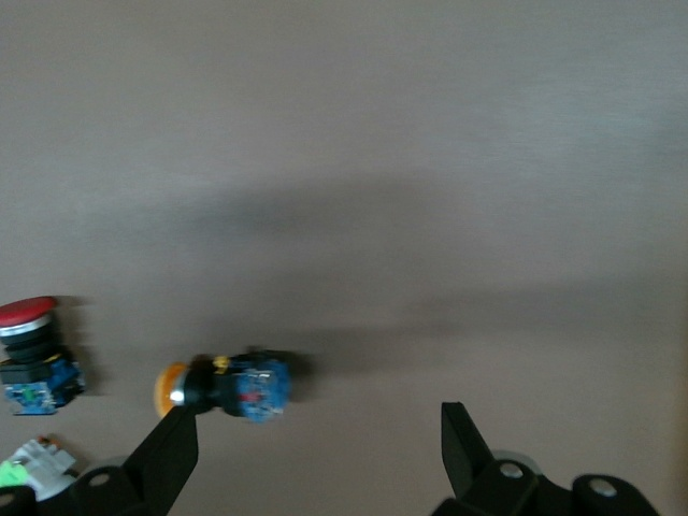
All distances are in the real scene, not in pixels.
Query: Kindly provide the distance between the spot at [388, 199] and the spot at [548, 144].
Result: Approximately 90 mm.
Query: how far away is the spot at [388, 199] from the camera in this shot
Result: Approximately 240 mm.
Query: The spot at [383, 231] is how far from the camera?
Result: Approximately 245 mm.
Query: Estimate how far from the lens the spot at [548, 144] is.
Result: Approximately 220 mm.
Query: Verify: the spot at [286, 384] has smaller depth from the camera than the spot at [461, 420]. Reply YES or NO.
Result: NO.
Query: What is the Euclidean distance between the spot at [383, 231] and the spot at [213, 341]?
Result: Approximately 136 mm.
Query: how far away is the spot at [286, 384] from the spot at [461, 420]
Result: Approximately 159 mm.
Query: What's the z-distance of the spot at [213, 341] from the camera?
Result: Approximately 279 mm.
